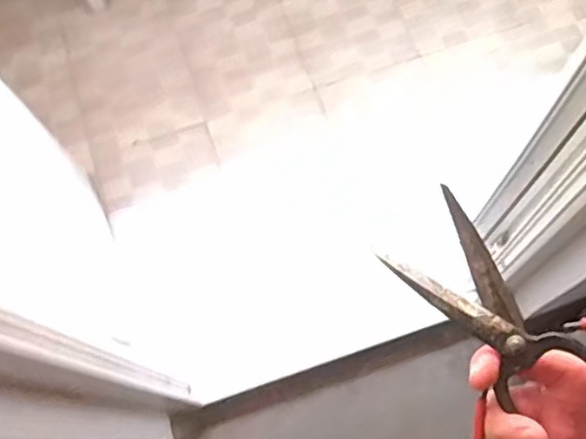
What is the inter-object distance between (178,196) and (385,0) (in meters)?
0.769

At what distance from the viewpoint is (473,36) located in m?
1.692

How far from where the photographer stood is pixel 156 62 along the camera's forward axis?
1.738 m

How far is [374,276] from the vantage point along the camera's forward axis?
1.460 meters

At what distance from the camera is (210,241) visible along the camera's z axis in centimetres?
155.3

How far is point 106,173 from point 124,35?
409 millimetres

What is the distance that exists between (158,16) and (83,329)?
0.881 meters

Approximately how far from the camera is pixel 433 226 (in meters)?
1.468

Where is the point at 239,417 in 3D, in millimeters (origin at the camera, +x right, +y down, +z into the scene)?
(-114, 433, 1357)

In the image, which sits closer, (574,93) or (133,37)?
(574,93)

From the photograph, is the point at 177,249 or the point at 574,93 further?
the point at 177,249

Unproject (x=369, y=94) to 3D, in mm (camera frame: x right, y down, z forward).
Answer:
(208, -333, 1665)

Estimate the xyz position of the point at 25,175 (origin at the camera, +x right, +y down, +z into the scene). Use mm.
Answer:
(-525, -85, 1280)

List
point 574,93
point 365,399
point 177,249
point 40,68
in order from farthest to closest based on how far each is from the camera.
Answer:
point 40,68 → point 177,249 → point 365,399 → point 574,93

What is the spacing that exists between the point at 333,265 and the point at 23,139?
0.717m

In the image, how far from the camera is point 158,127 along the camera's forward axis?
1665 mm

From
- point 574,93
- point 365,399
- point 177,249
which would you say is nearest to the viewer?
point 574,93

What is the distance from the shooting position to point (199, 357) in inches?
54.70

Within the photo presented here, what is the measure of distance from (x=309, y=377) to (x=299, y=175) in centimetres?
51.6

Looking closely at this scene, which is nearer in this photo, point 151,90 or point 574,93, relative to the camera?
point 574,93

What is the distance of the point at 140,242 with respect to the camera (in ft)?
5.017

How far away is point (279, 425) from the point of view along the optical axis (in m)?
1.364

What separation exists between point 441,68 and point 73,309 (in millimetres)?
1113
